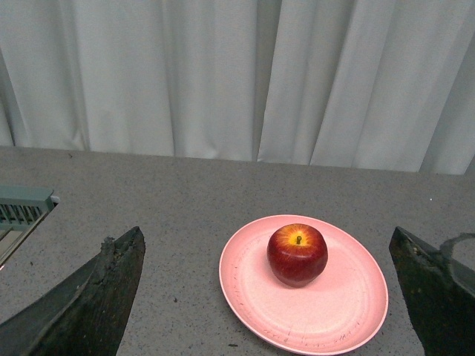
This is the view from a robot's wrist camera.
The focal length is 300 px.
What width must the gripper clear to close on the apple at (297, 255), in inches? Close to 3.1 in.
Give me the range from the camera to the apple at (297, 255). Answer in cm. Roughly 37.0 cm from the viewpoint.
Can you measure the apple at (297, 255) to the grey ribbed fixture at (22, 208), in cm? Estimated: 51.8 cm.
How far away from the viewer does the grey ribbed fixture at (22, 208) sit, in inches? I'd estimate 21.9 in.
